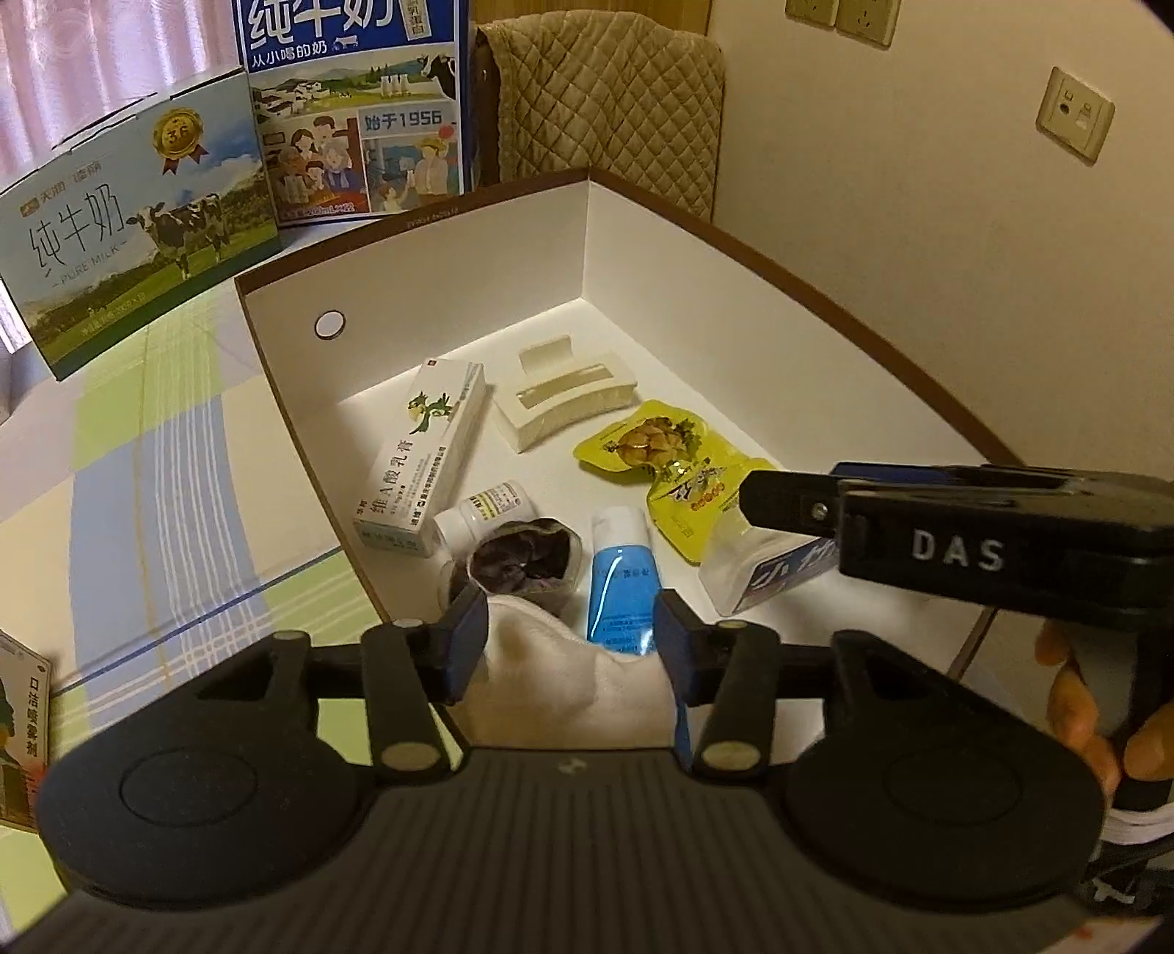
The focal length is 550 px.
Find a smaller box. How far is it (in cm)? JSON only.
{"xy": [405, 492], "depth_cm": 26.4}
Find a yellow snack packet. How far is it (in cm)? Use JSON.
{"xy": [695, 468], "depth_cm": 29.9}
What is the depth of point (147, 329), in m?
0.379
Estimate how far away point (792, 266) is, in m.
0.763
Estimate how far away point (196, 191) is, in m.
0.344
